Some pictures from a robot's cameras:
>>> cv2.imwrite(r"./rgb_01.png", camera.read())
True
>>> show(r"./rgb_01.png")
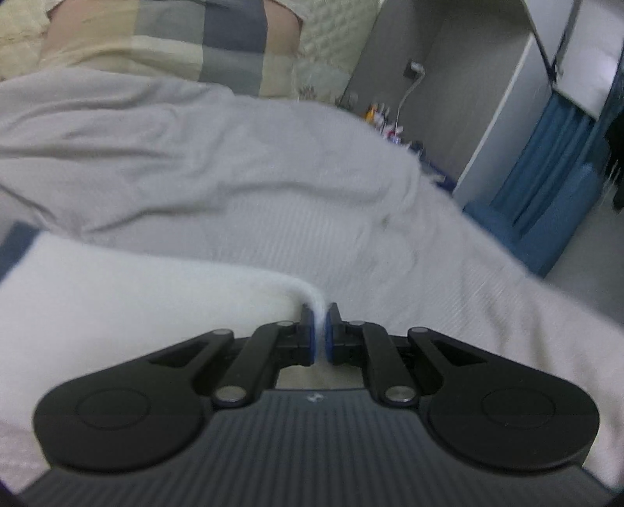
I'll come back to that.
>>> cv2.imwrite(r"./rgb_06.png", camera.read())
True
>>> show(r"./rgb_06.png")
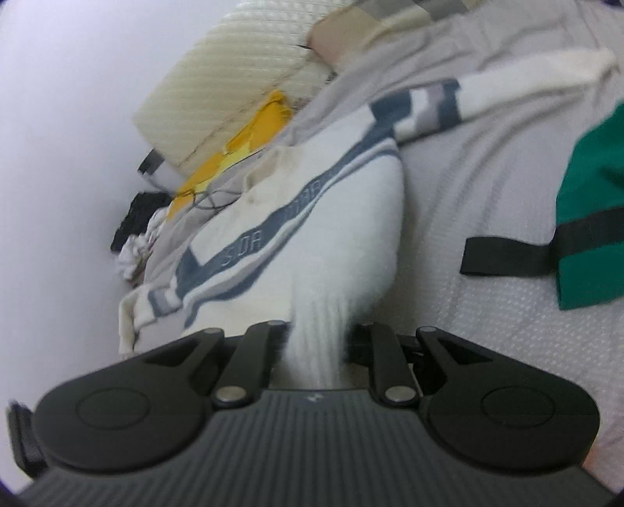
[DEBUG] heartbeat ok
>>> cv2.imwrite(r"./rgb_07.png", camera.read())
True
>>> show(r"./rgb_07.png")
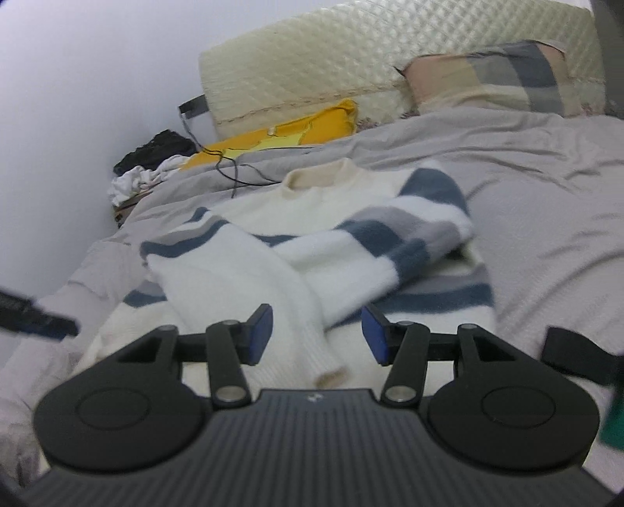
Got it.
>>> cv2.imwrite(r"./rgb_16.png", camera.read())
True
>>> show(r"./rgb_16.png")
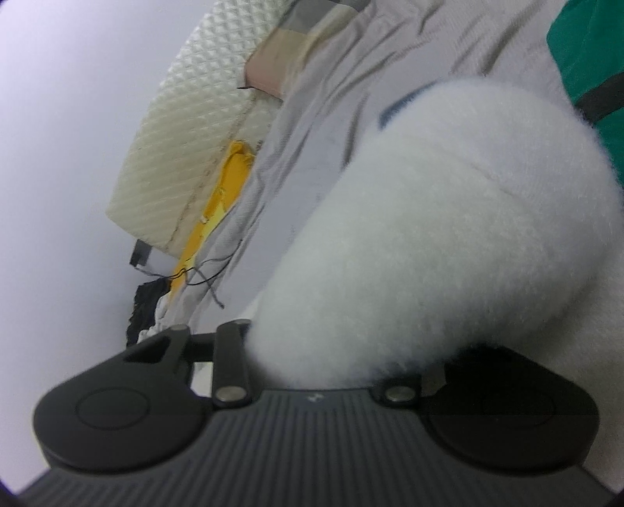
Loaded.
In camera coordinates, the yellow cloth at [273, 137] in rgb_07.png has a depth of 93.7 cm.
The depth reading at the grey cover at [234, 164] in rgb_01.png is 31.9 cm.
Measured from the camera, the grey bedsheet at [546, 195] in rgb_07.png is 36.1 cm away.
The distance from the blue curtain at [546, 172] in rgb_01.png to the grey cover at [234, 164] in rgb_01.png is 173.8 cm.
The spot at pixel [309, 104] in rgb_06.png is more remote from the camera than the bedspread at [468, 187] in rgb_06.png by 47.0 cm.
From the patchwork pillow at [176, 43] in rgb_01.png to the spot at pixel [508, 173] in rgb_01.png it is 172.4 cm.
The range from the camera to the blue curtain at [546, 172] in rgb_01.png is 126.2 cm.
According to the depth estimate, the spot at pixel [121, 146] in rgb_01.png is 26.8 cm from the camera.
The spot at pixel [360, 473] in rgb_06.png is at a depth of 3.6 cm.
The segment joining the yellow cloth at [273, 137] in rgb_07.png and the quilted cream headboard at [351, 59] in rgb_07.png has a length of 43.8 cm.
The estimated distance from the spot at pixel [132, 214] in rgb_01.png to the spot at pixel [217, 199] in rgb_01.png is 8.7 cm.
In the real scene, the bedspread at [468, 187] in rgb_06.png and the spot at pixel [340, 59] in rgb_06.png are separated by 79.2 cm, point to point.
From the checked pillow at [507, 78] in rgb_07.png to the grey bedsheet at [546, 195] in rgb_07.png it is 65.1 cm.
